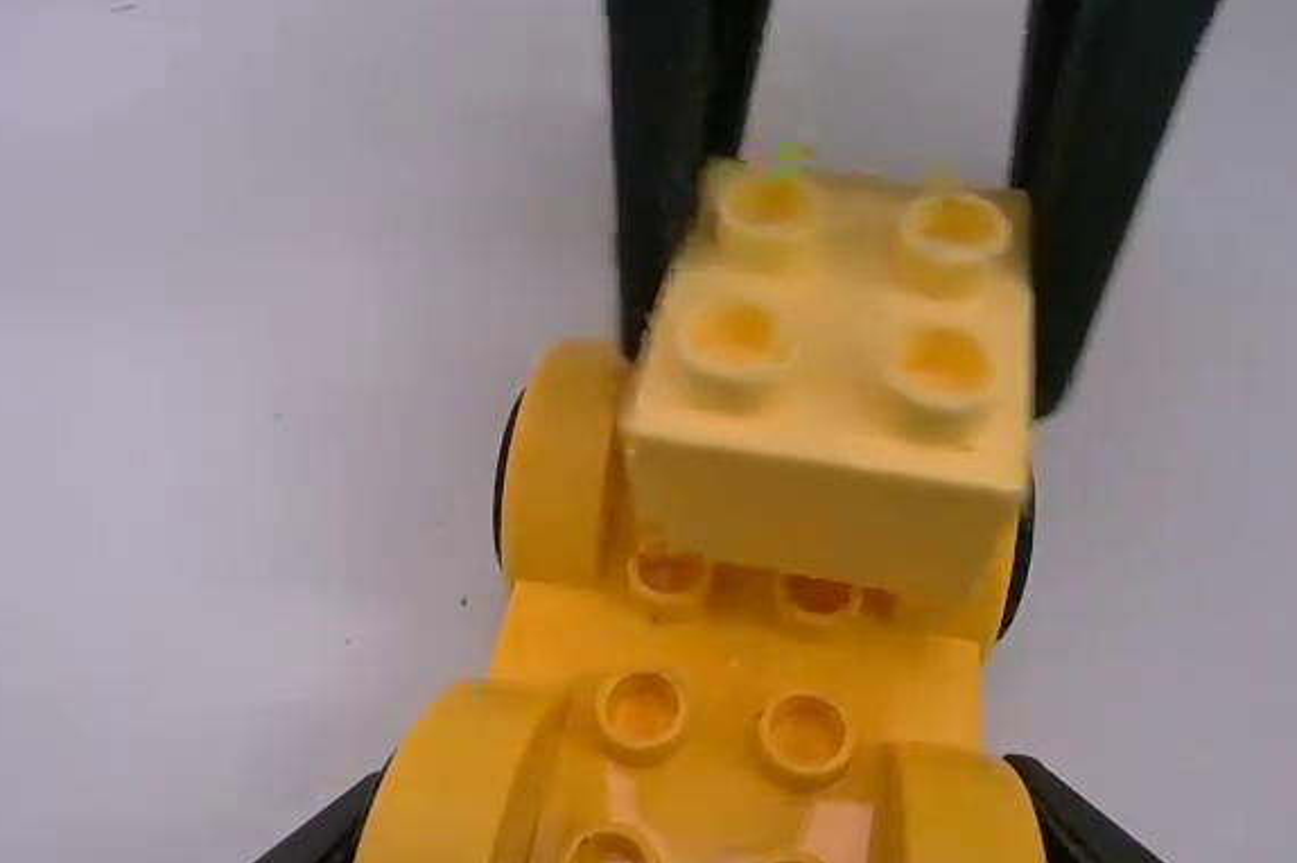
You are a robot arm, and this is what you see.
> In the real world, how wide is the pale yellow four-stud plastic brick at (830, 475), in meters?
The pale yellow four-stud plastic brick at (830, 475): about 0.033m.
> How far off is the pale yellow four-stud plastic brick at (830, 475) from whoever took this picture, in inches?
Depth: 2.9in.
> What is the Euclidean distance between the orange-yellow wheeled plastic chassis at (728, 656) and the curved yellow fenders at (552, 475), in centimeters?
It's about 2.7cm.
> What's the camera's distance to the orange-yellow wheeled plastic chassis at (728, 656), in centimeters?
Estimated at 9.2cm.
